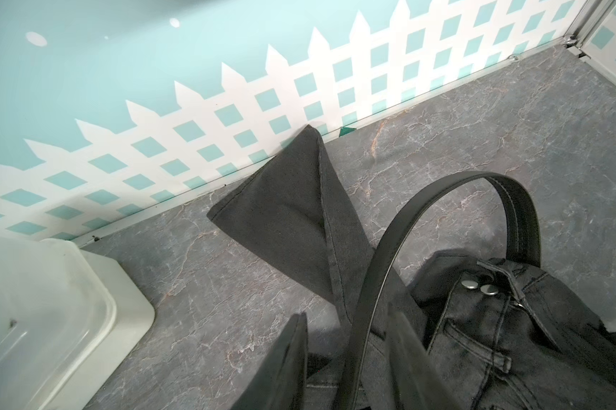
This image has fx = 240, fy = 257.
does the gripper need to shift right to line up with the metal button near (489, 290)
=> yes
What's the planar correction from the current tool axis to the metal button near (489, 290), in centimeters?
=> In the gripper frame, pointing the fingers straight at the metal button near (489, 290) calls for a shift of 15.5 cm to the right and 10.7 cm down.
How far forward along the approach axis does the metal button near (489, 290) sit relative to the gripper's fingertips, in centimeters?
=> The fingertips would draw level with the metal button near (489, 290) after a forward move of 11.8 cm.
